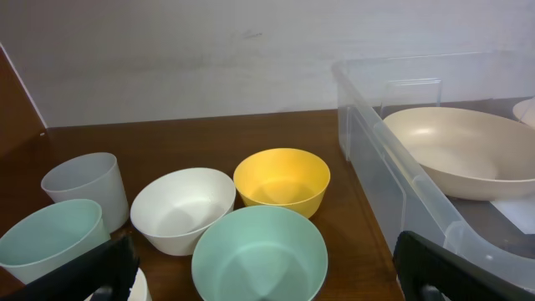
is the white bowl at pixel x=186, y=200 left of my fingertips? (yes/no)
Answer:
Yes.
Is the yellow bowl at pixel x=282, y=176 found to the left or right of the white bowl at pixel x=186, y=200 in this wrist-cam image?
Answer:
right
If the gripper's fingertips can go 10 centimetres, is the teal bowl at pixel x=259, y=262 too far away to reach in a straight line? (yes/no)
Answer:
Yes.
In the wrist camera image, which vertical direction is the teal bowl at pixel x=259, y=262 from the yellow bowl at pixel x=282, y=176? Reply with down or up.
Answer:
down
